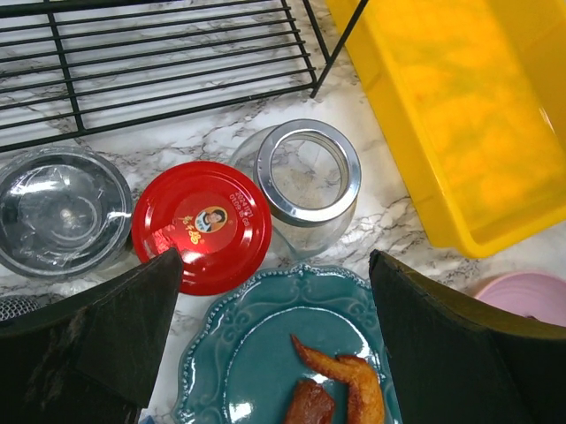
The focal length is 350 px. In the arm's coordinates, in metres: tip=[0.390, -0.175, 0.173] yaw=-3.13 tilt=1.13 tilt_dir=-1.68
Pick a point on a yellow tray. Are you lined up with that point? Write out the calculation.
Yellow tray: pixel (462, 75)
Spot straight below the gripper: (262, 264)
Offset right in the picture ≈ 0.251 m
Offset up in the picture ≈ 0.233 m
Picture right, in the arm's axes = (cos(yaw), sin(yaw)) = (cos(-3.13), sin(-3.13)) = (-1.000, -0.012)
Picture up, in the arm's axes = (-sin(yaw), cos(yaw)) = (0.012, -1.000)
Move = offset right · picture right + offset up · picture up = 0.251 · (-1.000, -0.012) + 0.233 · (0.012, -1.000) = (-0.248, -0.236) m
Target = tip + move = (0.390, -0.175) + (-0.248, -0.236) = (0.142, -0.411) m
Length of the move = √((-0.248)² + (-0.236)²) = 0.342 m
Lined up (within 0.02 m)? 0.342 ≥ 0.02, so no
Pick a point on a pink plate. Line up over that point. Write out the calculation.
Pink plate: pixel (535, 295)
Spot straight below the gripper: (262, 264)
Offset right in the picture ≈ 0.302 m
Offset up in the picture ≈ -0.014 m
Picture right, in the arm's axes = (cos(yaw), sin(yaw)) = (cos(-3.13), sin(-3.13)) = (-1.000, -0.012)
Picture up, in the arm's axes = (-sin(yaw), cos(yaw)) = (0.012, -1.000)
Move = offset right · picture right + offset up · picture up = 0.302 · (-1.000, -0.012) + (-0.014) · (0.012, -1.000) = (-0.302, 0.010) m
Target = tip + move = (0.390, -0.175) + (-0.302, 0.010) = (0.088, -0.165) m
Length of the move = √((-0.302)² + 0.010²) = 0.302 m
Already lined up (within 0.02 m)? 0.302 ≥ 0.02, so no
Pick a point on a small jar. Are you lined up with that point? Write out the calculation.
Small jar: pixel (302, 162)
Spot straight below the gripper: (262, 264)
Offset right in the picture ≈ 0.056 m
Offset up in the picture ≈ 0.108 m
Picture right, in the arm's axes = (cos(yaw), sin(yaw)) = (cos(-3.13), sin(-3.13)) = (-1.000, -0.012)
Picture up, in the arm's axes = (-sin(yaw), cos(yaw)) = (0.012, -1.000)
Move = offset right · picture right + offset up · picture up = 0.056 · (-1.000, -0.012) + 0.108 · (0.012, -1.000) = (-0.055, -0.109) m
Target = tip + move = (0.390, -0.175) + (-0.055, -0.109) = (0.335, -0.284) m
Length of the move = √((-0.055)² + (-0.109)²) = 0.122 m
Lined up (within 0.02 m)? 0.122 ≥ 0.02, so no
